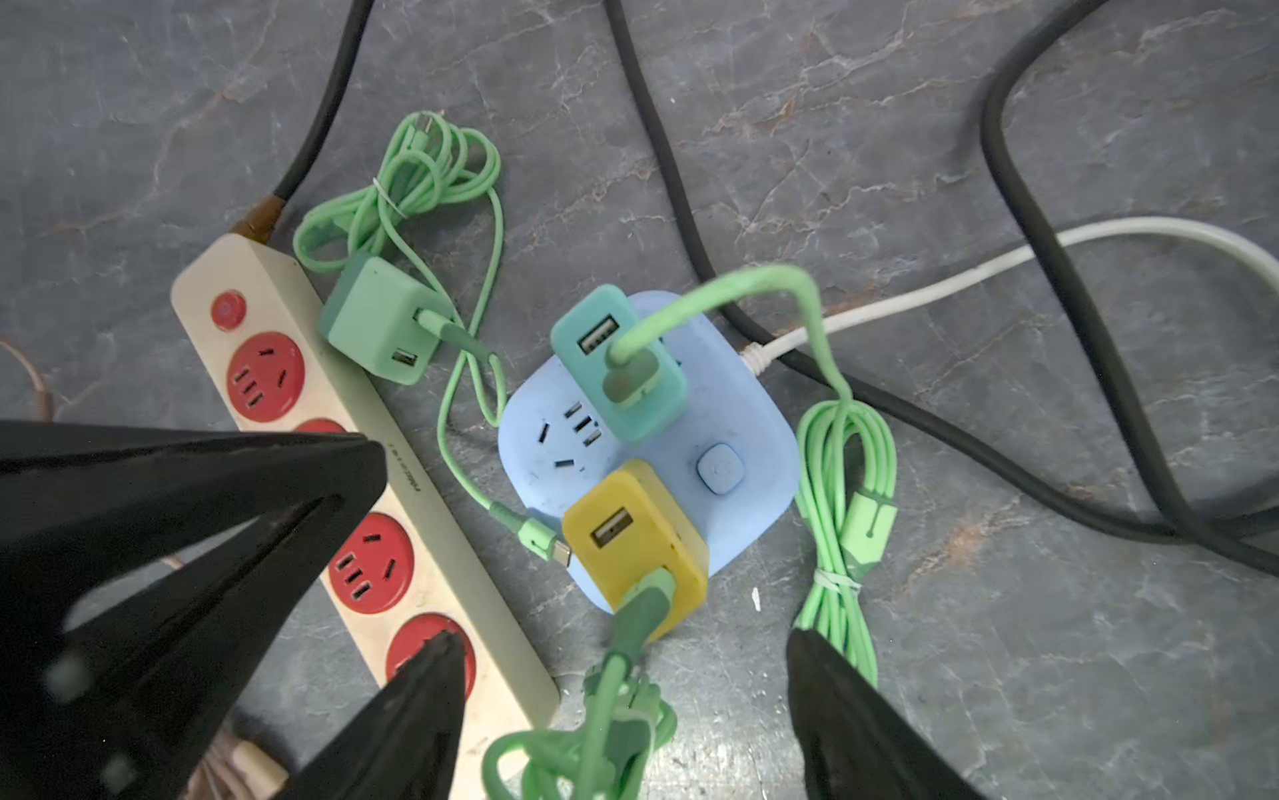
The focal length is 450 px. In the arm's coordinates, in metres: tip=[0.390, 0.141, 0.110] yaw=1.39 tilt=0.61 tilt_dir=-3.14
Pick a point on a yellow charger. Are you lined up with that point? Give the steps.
Yellow charger: pixel (628, 529)
Spot straight below the gripper: (628, 653)
Gap right in the image ≈ -0.003 m
Gap up in the image ≈ 0.021 m
Image right, in the arm's axes = (cos(yaw), sin(yaw)) = (cos(1.39), sin(1.39)) = (0.180, 0.984)
Image up, in the arm's axes = (-sin(yaw), cos(yaw)) = (-0.984, 0.180)
Move = gap right × image right + gap up × image up = -0.003 × (0.180, 0.984) + 0.021 × (-0.984, 0.180) = (-0.021, 0.001) m
New position = tip + move = (0.390, 0.141) + (-0.021, 0.001) = (0.369, 0.142) m
Length of the move = √((-0.021)² + 0.001²) = 0.021 m
Lined up (within 0.02 m)? 0.021 ≥ 0.02, so no
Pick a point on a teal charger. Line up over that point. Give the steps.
Teal charger: pixel (637, 393)
Spot straight below the gripper: (628, 653)
Gap right in the image ≈ 0.000 m
Gap up in the image ≈ 0.055 m
Image right, in the arm's axes = (cos(yaw), sin(yaw)) = (cos(1.39), sin(1.39)) = (0.180, 0.984)
Image up, in the arm's axes = (-sin(yaw), cos(yaw)) = (-0.984, 0.180)
Move = gap right × image right + gap up × image up = 0.000 × (0.180, 0.984) + 0.055 × (-0.984, 0.180) = (-0.054, 0.010) m
New position = tip + move = (0.390, 0.141) + (-0.054, 0.010) = (0.336, 0.151) m
Length of the move = √((-0.054)² + 0.010²) = 0.055 m
Lined up before moving (within 0.02 m)? 0.055 ≥ 0.02, so no
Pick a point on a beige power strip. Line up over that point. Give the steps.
Beige power strip: pixel (246, 301)
Spot straight below the gripper: (628, 653)
Gap right in the image ≈ -0.181 m
Gap up in the image ≈ 0.102 m
Image right, in the arm's axes = (cos(yaw), sin(yaw)) = (cos(1.39), sin(1.39)) = (0.180, 0.984)
Image up, in the arm's axes = (-sin(yaw), cos(yaw)) = (-0.984, 0.180)
Move = gap right × image right + gap up × image up = -0.181 × (0.180, 0.984) + 0.102 × (-0.984, 0.180) = (-0.133, -0.160) m
New position = tip + move = (0.390, 0.141) + (-0.133, -0.160) = (0.257, -0.019) m
Length of the move = √((-0.133)² + (-0.160)²) = 0.208 m
Lined up before moving (within 0.02 m)? 0.208 ≥ 0.02, so no
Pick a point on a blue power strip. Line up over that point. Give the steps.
Blue power strip: pixel (726, 454)
Spot straight below the gripper: (628, 653)
Gap right in the image ≈ 0.027 m
Gap up in the image ≈ 0.041 m
Image right, in the arm's axes = (cos(yaw), sin(yaw)) = (cos(1.39), sin(1.39)) = (0.180, 0.984)
Image up, in the arm's axes = (-sin(yaw), cos(yaw)) = (-0.984, 0.180)
Move = gap right × image right + gap up × image up = 0.027 × (0.180, 0.984) + 0.041 × (-0.984, 0.180) = (-0.035, 0.034) m
New position = tip + move = (0.390, 0.141) + (-0.035, 0.034) = (0.355, 0.175) m
Length of the move = √((-0.035)² + 0.034²) = 0.049 m
Lined up before moving (within 0.02 m)? 0.049 ≥ 0.02, so no
